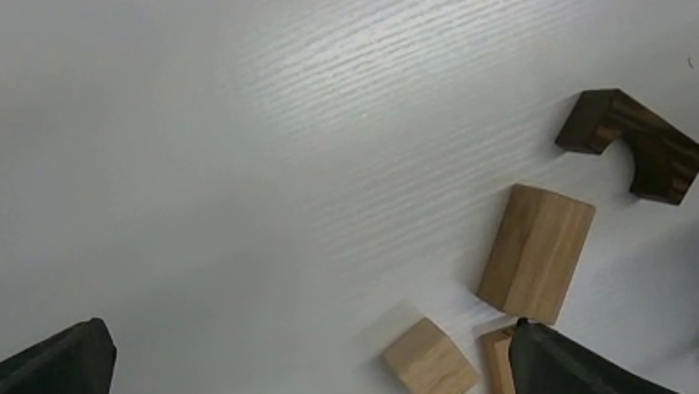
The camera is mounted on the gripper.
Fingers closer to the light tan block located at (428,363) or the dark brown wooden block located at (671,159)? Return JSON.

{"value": "light tan block"}

